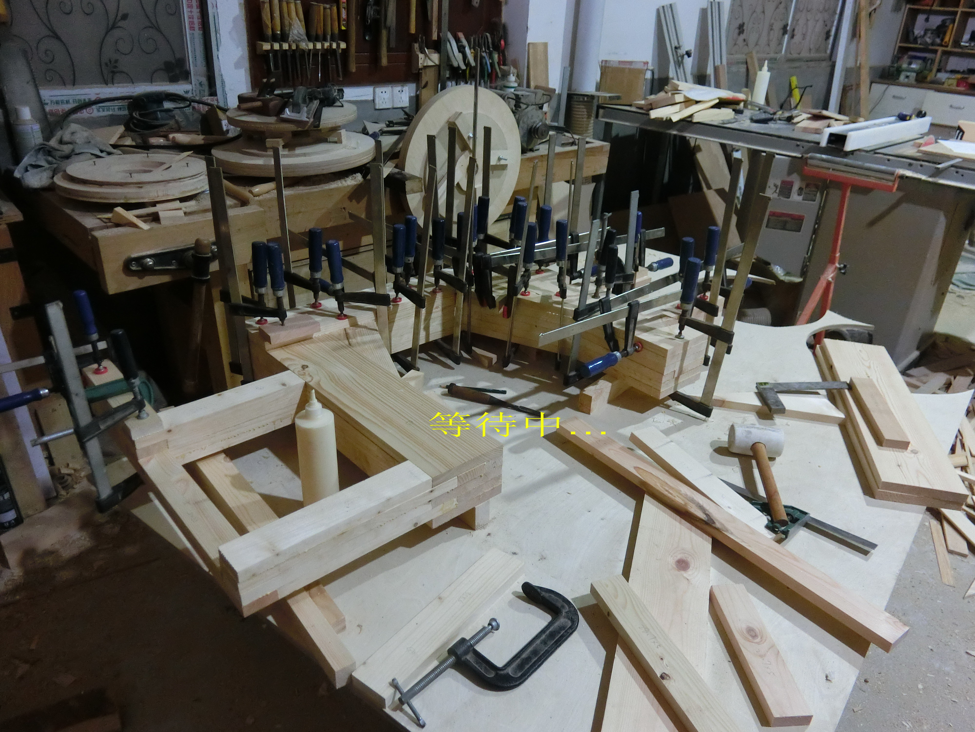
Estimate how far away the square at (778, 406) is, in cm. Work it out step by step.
Edge pixels: (756, 388), (850, 387)
Real size across the view ≈ 22.1 cm
Size in the image = sqrt((850 - 756)^2 + (388 - 387)^2) = 94 px
Focal length ≈ 700 px
Distance = focal length * real size / size in the image = 700 * 22.1 / 94 = 164.6 cm
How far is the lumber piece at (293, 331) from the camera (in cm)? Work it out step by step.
Edge pixels: (262, 339), (318, 321)
Real size across the view ≈ 13.4 cm
Size in the image = sqrt((318 - 262)^2 + (339 - 321)^2) = 59 px
Distance = focal length * real size / size in the image = 700 * 13.4 / 59 = 159.0 cm
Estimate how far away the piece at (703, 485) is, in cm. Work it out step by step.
Edge pixels: (636, 430), (772, 538)
Real size across the view ≈ 34.7 cm
Size in the image = sqrt((772 - 636)^2 + (538 - 430)^2) = 174 px
Distance = focal length * real size / size in the image = 700 * 34.7 / 174 = 139.6 cm
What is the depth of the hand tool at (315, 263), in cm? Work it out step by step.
Edge pixels: (315, 227), (317, 308)
Real size across the view ≈ 19.9 cm
Size in the image = sqrt((317 - 315)^2 + (308 - 227)^2) = 81 px
Distance = focal length * real size / size in the image = 700 * 19.9 / 81 = 172.0 cm
